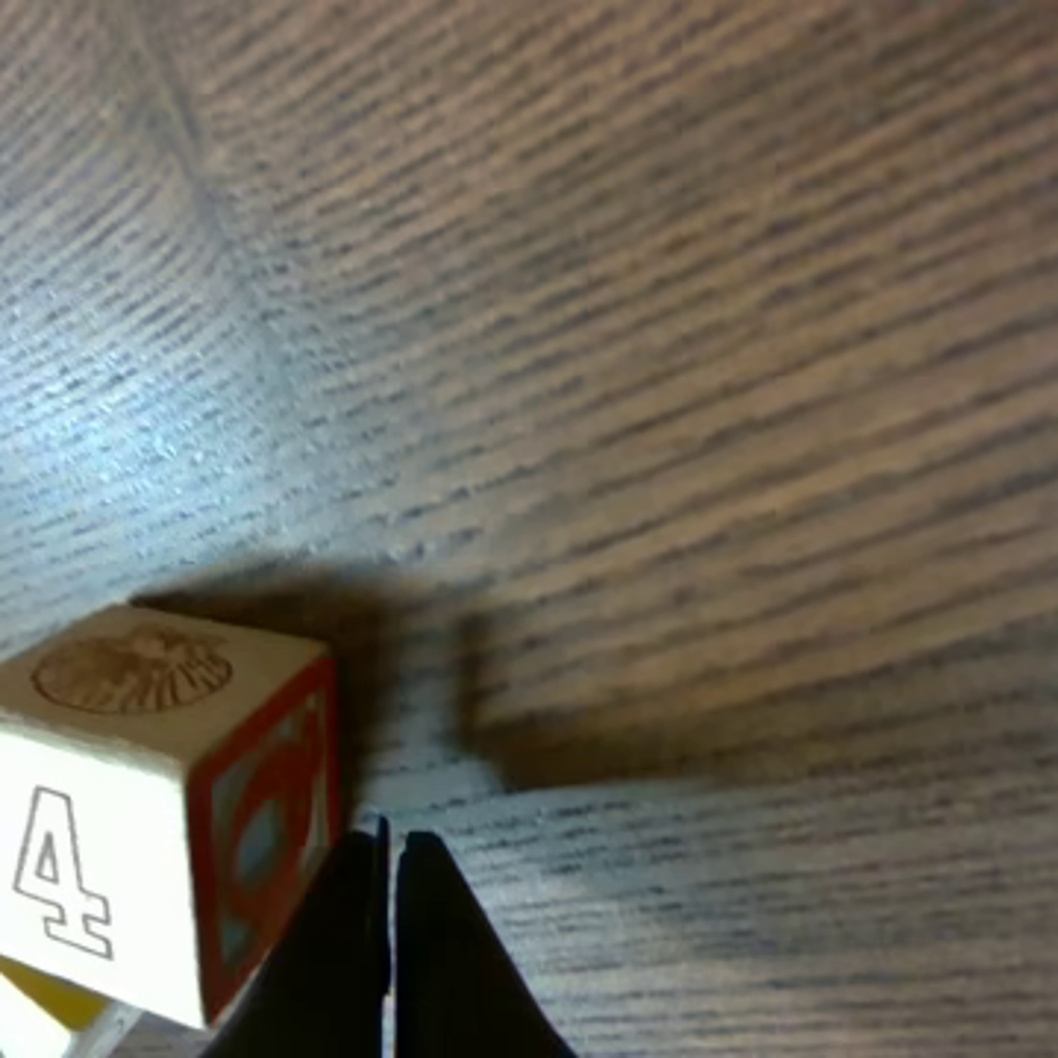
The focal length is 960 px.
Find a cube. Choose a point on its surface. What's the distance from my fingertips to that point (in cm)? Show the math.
Where the fingertips would meet: at (388, 876), depth ≈ 9.5 cm
Cube: at (136, 745), depth ≈ 8.5 cm
Forward = object depth - fingertip depth = 8.5 - 9.5 = -1.0 cm
Right of the fingertips ≈ -2.2 cm
Down from the fingertips ≈ -1.5 cm
Straight-line distance = sqrt(forward^2 + right^2 + down^2) = sqrt((-1.0)^2 + (-2.2)^2 + (-1.5)^2) = 2.8 cm
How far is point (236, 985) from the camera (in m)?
0.095
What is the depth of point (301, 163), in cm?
9.3
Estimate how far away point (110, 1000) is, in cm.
10.3
